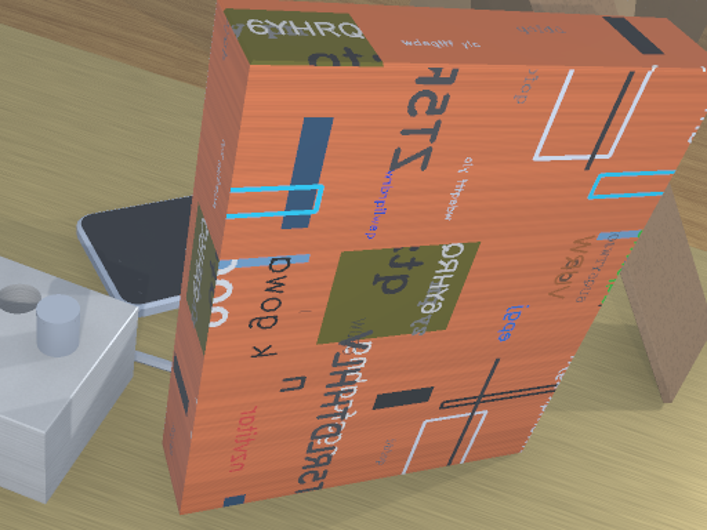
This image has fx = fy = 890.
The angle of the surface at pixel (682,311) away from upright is 42 deg.
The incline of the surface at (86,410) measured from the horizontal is 90 deg.
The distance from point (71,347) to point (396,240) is 5.3 inches.
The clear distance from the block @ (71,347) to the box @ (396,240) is 1.0 inches.
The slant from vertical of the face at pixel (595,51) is 90 deg.
